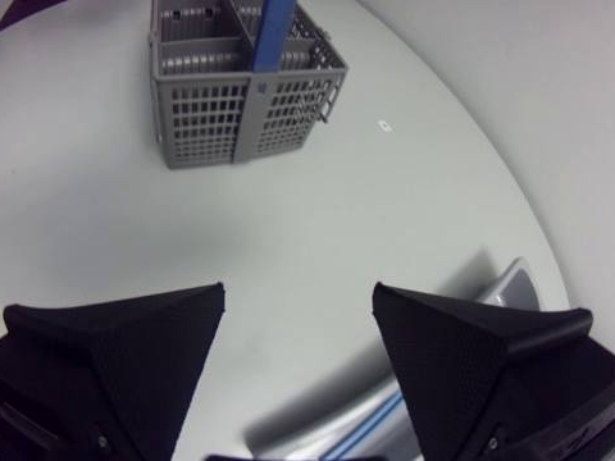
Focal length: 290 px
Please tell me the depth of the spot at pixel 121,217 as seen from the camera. 22.1cm
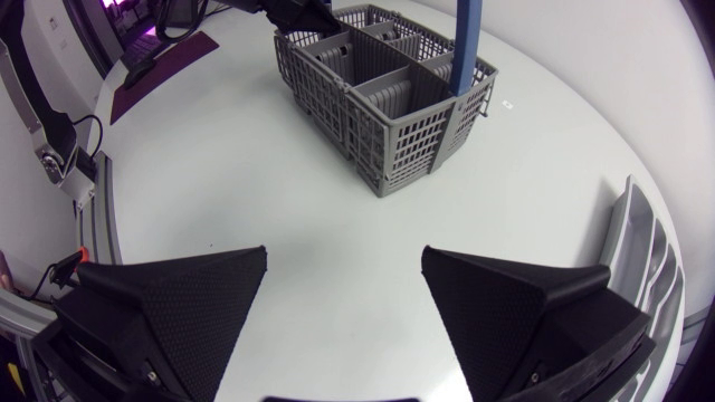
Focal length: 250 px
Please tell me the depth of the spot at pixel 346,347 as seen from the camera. 19.6cm
